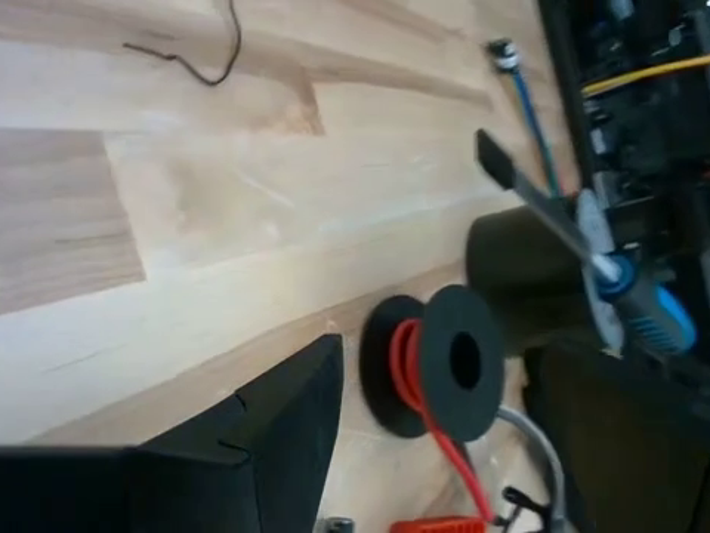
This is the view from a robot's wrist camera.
### Estimate depth: the point at column 370, row 58.
10.4in

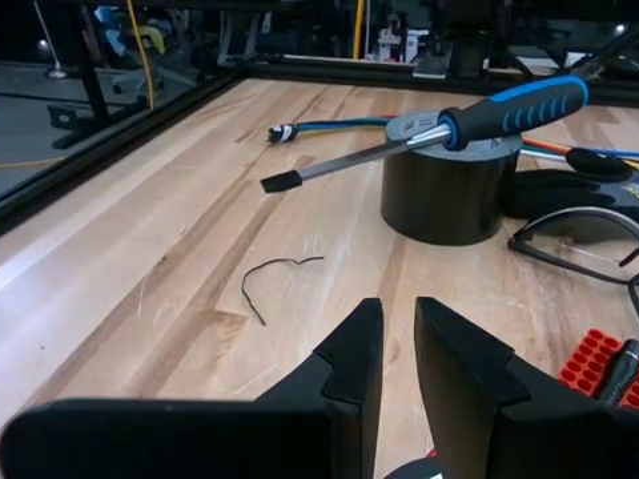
### Estimate depth: the point at column 362, row 161.
11.7in

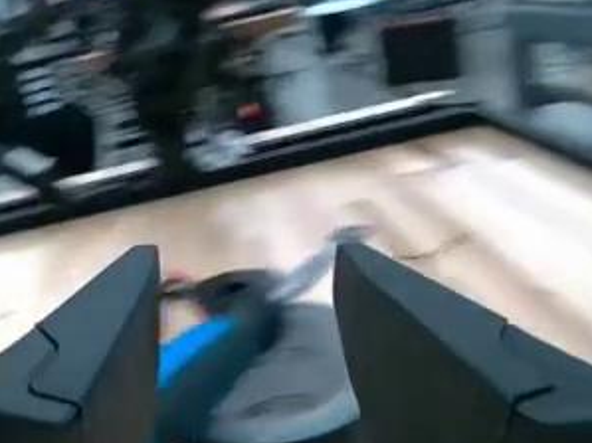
### Estimate depth: the point at column 183, row 125.
29.0in

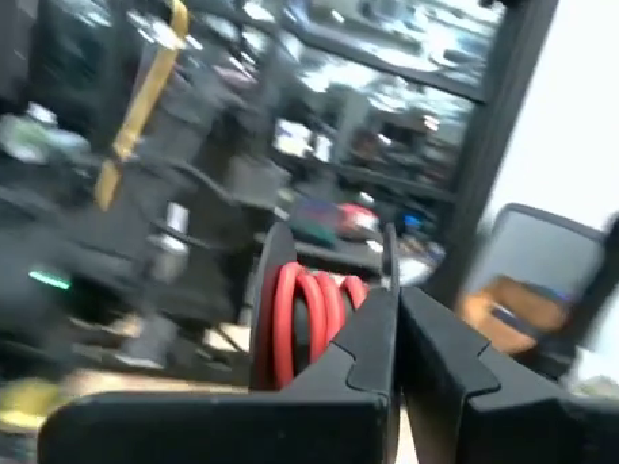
### Estimate depth: the point at column 547, row 283.
56.6in

